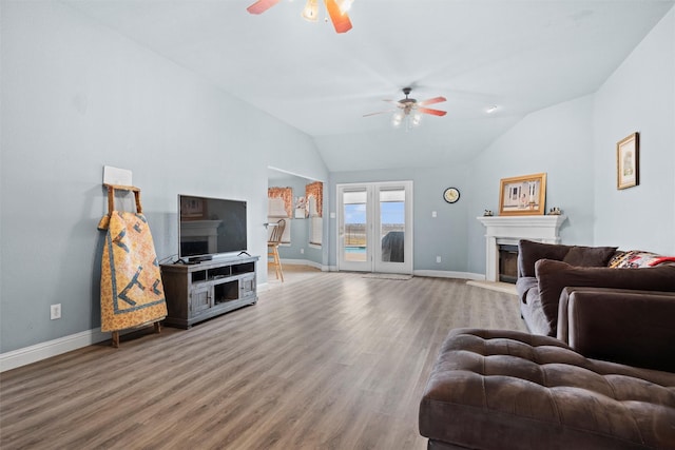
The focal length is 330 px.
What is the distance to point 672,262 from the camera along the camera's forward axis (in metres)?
2.21

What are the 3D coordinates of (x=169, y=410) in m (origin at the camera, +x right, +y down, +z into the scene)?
(-0.95, 1.05, 1.89)

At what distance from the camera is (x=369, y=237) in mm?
7469

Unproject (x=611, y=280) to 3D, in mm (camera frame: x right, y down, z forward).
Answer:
(1432, 292, 1752)

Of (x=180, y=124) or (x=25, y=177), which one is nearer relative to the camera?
(x=25, y=177)

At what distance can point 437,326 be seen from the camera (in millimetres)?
3490

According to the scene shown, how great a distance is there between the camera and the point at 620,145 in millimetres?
3691

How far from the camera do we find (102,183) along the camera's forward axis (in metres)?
3.02

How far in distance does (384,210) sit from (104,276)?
5490mm

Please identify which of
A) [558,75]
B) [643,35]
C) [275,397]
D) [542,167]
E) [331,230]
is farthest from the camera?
[331,230]

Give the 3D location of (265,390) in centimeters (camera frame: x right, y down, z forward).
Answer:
(-46, 105, 212)

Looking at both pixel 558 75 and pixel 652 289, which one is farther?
pixel 558 75

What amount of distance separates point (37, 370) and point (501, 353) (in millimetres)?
3080

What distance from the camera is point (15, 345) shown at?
2.46 metres

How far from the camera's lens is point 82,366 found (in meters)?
2.49

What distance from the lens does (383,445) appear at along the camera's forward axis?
5.23 feet

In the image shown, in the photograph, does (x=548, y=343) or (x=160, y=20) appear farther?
(x=160, y=20)

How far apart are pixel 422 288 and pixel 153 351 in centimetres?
413

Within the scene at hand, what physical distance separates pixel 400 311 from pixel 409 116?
272 centimetres

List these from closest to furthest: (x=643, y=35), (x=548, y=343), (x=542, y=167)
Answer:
(x=548, y=343)
(x=643, y=35)
(x=542, y=167)

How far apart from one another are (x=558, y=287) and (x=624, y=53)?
10.2 ft

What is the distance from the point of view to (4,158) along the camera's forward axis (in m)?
2.40

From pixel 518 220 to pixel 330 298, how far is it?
10.9 feet
